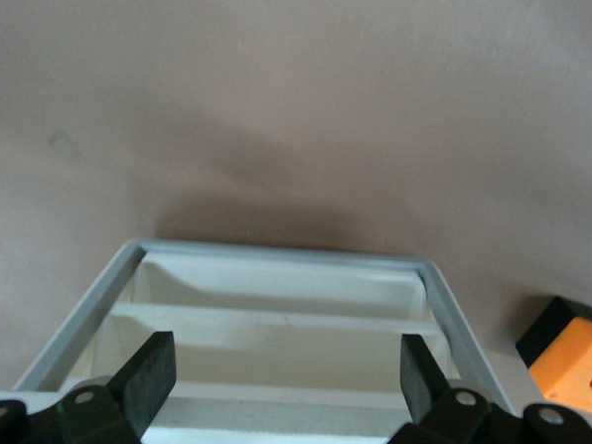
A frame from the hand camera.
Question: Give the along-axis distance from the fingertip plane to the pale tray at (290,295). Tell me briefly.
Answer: 0.192 m along the approach axis.

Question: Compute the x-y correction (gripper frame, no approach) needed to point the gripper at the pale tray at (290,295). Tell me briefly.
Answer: Go 0.010 m to the left and 0.034 m down.

